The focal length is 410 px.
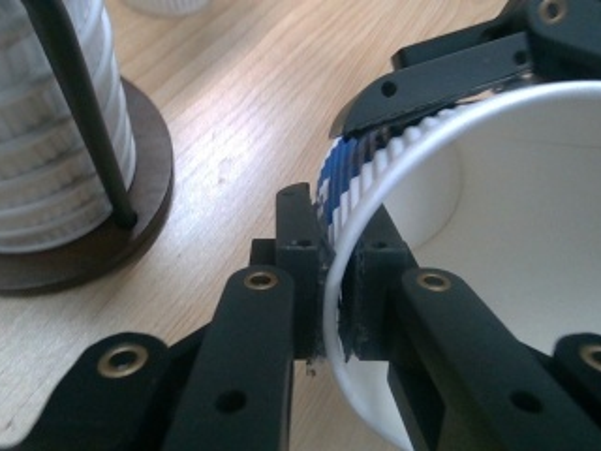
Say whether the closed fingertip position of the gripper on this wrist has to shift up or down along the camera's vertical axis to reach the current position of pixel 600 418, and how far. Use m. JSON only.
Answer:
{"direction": "down", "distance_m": 0.017}

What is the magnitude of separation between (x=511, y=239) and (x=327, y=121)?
0.110 metres

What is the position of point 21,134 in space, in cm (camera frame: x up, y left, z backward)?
(2.2, 6.7, -9.7)

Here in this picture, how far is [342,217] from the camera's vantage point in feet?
0.294

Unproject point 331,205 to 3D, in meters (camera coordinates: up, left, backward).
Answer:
(0.005, -0.007, -0.097)

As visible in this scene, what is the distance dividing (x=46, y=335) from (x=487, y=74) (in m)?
0.171

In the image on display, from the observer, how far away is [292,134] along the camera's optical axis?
0.209m

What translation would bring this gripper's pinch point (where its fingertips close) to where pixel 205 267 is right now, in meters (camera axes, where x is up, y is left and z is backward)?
(-0.010, 0.049, -0.059)

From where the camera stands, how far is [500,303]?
15.5 centimetres

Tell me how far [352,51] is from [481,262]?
0.484ft

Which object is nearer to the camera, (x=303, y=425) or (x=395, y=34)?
(x=303, y=425)

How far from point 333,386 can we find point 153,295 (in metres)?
0.082

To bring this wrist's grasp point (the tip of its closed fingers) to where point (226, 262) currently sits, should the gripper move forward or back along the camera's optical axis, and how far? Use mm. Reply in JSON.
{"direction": "forward", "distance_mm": 62}

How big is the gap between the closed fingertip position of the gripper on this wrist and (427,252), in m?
0.083

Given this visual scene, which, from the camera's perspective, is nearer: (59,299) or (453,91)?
(453,91)

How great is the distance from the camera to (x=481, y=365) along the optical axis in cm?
5.6

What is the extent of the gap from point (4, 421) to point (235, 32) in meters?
0.206

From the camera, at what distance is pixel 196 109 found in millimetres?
201

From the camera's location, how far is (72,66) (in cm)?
8.2

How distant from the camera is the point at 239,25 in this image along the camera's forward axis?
0.229m

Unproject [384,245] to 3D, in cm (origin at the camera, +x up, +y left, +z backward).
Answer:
(-0.4, -1.7, -8.5)

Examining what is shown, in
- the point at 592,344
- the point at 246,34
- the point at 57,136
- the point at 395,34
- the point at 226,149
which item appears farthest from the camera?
the point at 395,34

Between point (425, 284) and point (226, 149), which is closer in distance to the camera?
point (425, 284)

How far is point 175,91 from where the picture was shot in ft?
0.665

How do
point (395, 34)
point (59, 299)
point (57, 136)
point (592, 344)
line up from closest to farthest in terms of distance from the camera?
point (592, 344)
point (57, 136)
point (59, 299)
point (395, 34)

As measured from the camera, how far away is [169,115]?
0.645ft
